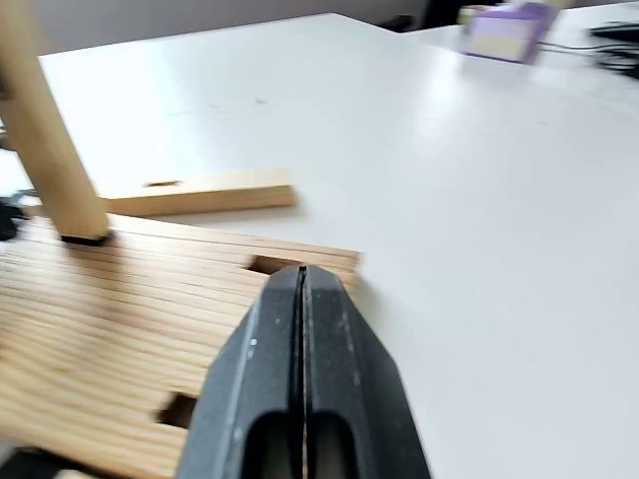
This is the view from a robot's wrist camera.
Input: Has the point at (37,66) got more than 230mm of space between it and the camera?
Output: no
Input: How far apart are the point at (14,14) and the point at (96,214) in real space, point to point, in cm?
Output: 9.9cm
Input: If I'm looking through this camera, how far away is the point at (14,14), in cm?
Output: 12.4cm
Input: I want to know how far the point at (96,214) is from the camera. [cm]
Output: 18.3cm
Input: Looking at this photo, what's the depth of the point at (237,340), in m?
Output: 0.066m
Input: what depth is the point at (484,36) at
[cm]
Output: 52.5cm
